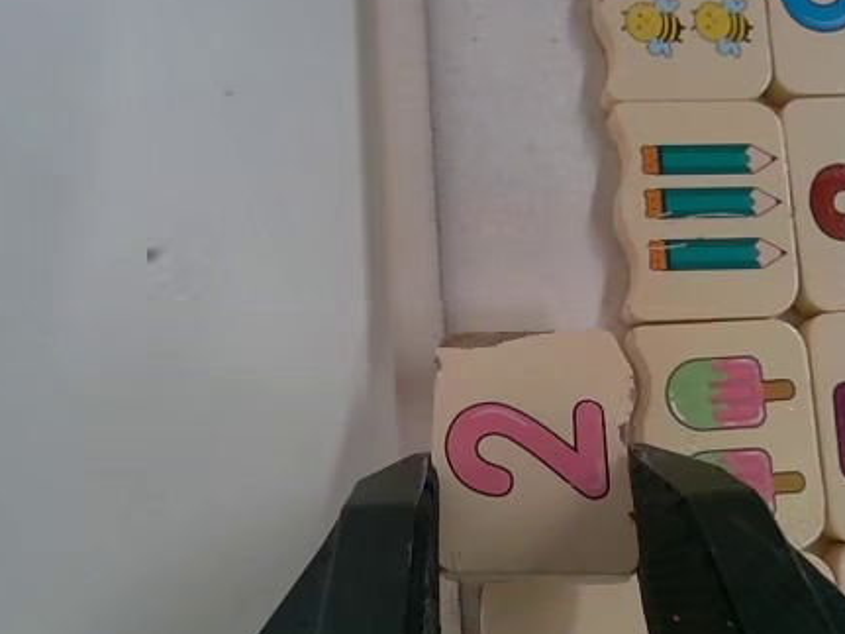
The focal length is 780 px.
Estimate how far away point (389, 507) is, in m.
0.08
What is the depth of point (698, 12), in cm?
12.4
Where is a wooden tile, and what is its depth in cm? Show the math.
Pixel: (532, 409)
Edge pixels: (531, 336), (537, 573)
Size in pixels = √((537 − 531)² + (573 − 336)²) = 237 px
Real size ≈ 3.1 cm
Depth = focal length × real size ÷ size in pixels = 780 × 3.1 ÷ 237 = 10.2 cm
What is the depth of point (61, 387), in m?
0.12
